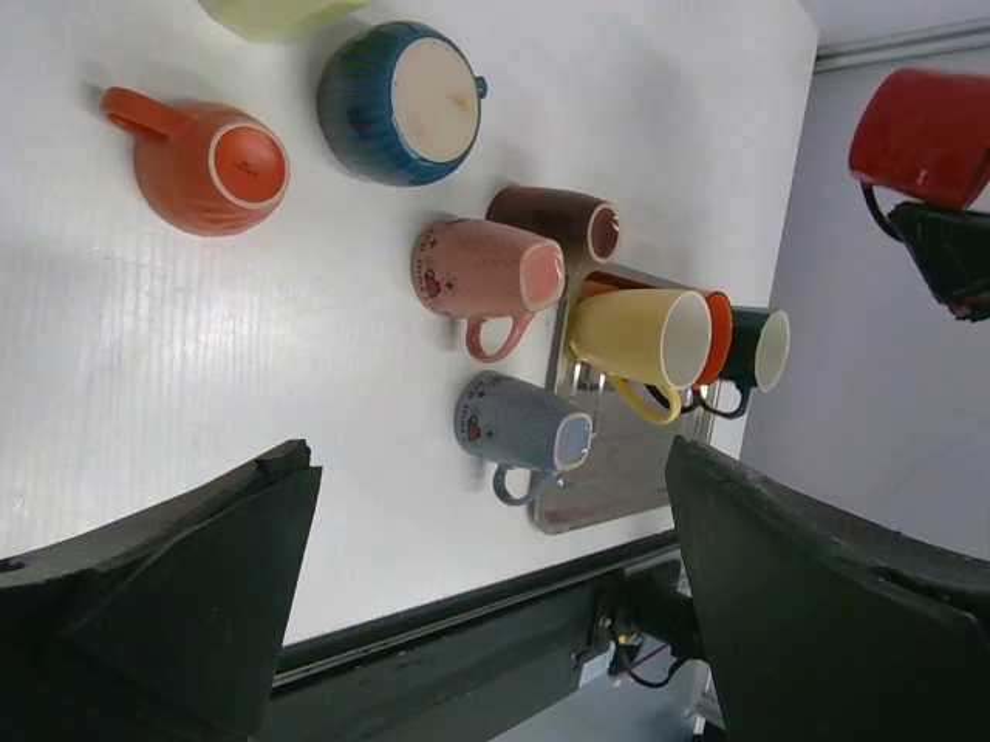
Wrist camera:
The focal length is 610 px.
- To move the orange mug seen at (211, 169) toward the frame edge it is already nearest, should the wrist yaw left or right?
A) left
B) right
- B
- If the brown mug seen at (579, 220) were slid straight toward the orange mug seen at (211, 169), would it move right or left across the image?
A) right
B) left
- B
- If a torch held at the camera lights two identical objects, which ends up lit more weakly, the brown mug seen at (579, 220) or the orange mug seen at (211, 169)?
A) the orange mug
B) the brown mug
- B
- Scrolling through this picture from its lower end, which of the orange mug seen at (211, 169) or the blue cup seen at (511, 424) do you come across first?
A) the blue cup
B) the orange mug
- A
- If I tell someone to run a cable straight from the camera to one object, which needs less cable, the pink flowered mug seen at (480, 269) or the orange mug seen at (211, 169)?
A) the pink flowered mug
B) the orange mug
- B
